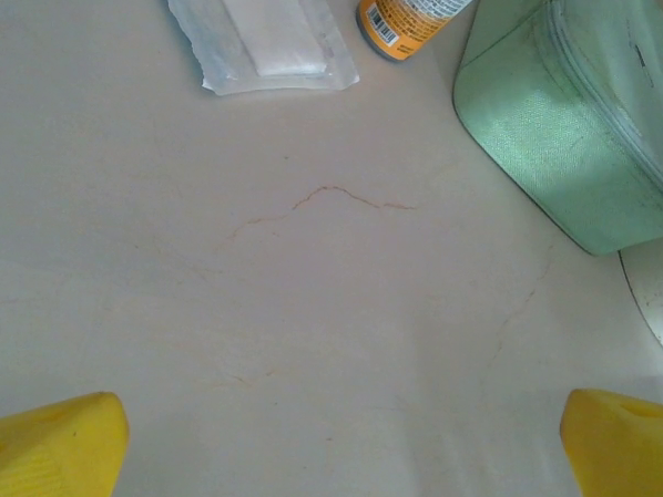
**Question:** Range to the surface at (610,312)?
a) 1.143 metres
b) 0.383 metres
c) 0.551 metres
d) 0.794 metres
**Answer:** b) 0.383 metres

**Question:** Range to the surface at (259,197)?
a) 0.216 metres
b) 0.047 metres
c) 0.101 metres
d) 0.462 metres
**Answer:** a) 0.216 metres

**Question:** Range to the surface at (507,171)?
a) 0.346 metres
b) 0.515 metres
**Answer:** a) 0.346 metres

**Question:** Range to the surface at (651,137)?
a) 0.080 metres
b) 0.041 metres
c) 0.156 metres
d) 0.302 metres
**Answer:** d) 0.302 metres

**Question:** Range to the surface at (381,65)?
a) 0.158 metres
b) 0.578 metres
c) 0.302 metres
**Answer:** c) 0.302 metres

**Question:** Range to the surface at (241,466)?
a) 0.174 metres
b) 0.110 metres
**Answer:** a) 0.174 metres

